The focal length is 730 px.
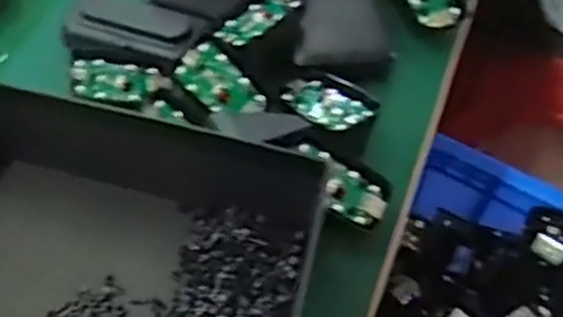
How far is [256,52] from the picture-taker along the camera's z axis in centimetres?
48.7

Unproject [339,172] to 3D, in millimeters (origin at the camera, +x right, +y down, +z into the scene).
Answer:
(35, 9, 459)

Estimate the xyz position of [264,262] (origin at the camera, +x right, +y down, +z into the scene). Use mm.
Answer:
(-10, 61, 422)

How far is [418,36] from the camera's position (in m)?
0.544

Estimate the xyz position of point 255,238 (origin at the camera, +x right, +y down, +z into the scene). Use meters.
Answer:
(-0.016, 0.047, 0.428)

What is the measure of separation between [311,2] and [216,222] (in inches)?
6.97

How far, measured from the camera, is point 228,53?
483mm

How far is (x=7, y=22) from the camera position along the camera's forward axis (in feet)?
1.770

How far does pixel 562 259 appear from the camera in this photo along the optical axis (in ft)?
2.248

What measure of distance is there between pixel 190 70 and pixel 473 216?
15.07 inches

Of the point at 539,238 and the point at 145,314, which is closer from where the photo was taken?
the point at 145,314

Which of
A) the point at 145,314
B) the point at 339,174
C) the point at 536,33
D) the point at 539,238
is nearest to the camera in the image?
the point at 145,314

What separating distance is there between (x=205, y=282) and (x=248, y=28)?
178mm

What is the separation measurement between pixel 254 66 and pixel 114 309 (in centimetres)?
18.3

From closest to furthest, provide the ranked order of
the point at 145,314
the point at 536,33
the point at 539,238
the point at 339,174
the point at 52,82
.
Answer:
the point at 145,314 → the point at 339,174 → the point at 52,82 → the point at 539,238 → the point at 536,33

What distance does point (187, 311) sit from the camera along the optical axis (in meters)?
0.410

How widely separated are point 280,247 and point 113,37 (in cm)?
20.1

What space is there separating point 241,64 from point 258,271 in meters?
0.143

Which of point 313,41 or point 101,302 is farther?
point 313,41

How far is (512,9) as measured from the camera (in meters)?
0.875

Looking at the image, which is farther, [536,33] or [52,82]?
[536,33]

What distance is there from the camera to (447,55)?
545mm

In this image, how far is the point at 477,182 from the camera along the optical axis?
71.1cm
